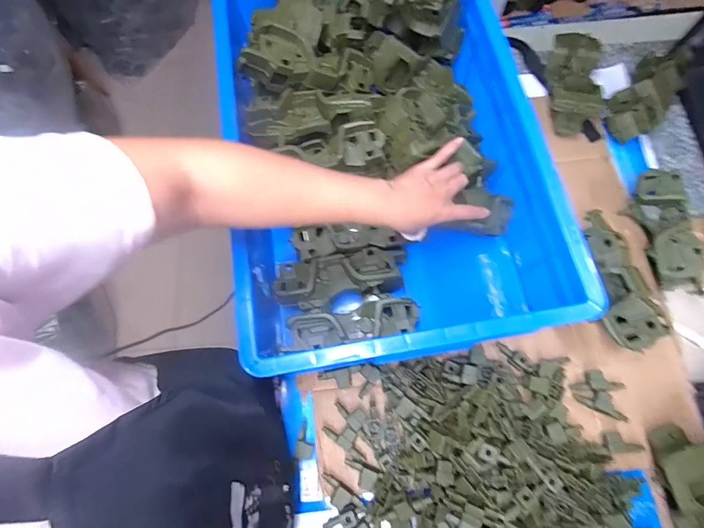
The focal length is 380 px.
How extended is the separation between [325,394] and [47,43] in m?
1.29

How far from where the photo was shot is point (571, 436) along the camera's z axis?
489mm

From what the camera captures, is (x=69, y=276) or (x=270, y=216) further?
(x=270, y=216)

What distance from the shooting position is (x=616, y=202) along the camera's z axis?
23.45 inches

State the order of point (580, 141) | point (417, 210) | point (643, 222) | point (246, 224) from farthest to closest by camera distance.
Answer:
point (580, 141) > point (643, 222) > point (417, 210) > point (246, 224)

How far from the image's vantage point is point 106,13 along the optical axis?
1462mm

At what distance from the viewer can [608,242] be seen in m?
0.50

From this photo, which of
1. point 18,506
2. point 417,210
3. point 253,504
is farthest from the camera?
point 417,210

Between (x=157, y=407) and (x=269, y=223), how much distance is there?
7.45 inches

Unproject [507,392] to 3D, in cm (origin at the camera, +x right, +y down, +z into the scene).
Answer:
(19.8, 16.3, 48.3)

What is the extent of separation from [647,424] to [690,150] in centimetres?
46.0

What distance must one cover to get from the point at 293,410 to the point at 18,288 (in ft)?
1.27

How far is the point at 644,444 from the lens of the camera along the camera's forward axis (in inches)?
19.19

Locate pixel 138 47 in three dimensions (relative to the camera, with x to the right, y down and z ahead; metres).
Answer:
(-0.868, -0.877, 1.545)

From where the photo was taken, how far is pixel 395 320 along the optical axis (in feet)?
1.60

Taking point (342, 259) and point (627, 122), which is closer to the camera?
point (342, 259)

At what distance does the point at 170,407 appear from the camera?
0.23 m

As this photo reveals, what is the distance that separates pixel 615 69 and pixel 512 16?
879 millimetres

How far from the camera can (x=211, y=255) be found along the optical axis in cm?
98.9

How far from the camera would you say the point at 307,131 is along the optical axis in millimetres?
528

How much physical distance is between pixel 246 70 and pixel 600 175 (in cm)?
56.4

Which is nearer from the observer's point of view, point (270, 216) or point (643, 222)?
point (270, 216)

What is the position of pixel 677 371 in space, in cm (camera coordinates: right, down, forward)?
(44.6, 14.7, 52.1)
